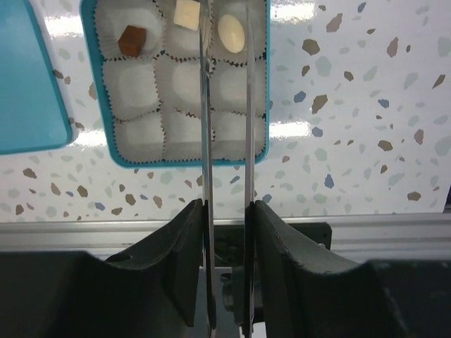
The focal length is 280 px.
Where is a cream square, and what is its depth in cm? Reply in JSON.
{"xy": [187, 13], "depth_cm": 29.4}
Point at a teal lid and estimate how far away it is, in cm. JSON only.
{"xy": [28, 77], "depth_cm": 34.1}
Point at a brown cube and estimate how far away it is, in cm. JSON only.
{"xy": [131, 40], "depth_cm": 29.5}
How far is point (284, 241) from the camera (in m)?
0.088
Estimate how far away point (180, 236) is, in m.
0.093
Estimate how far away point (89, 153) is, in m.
0.379
